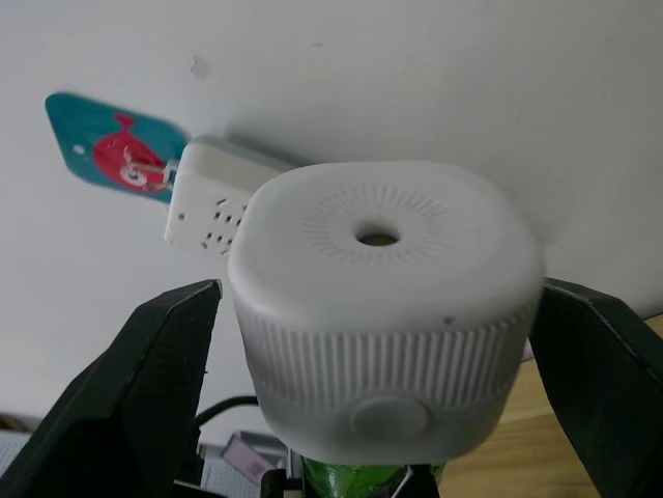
From where the picture was taken, the mosquito repellent heater is about 6.3 centimeters away.
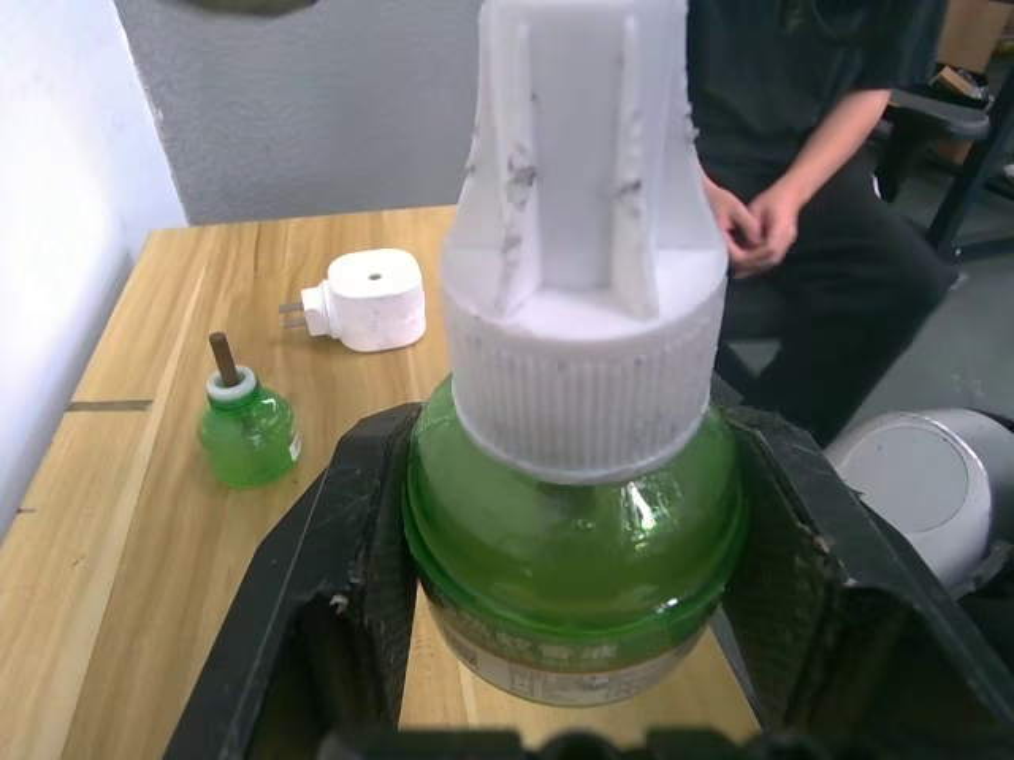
From where the picture was taken, the heater is about 34.3 centimeters away.
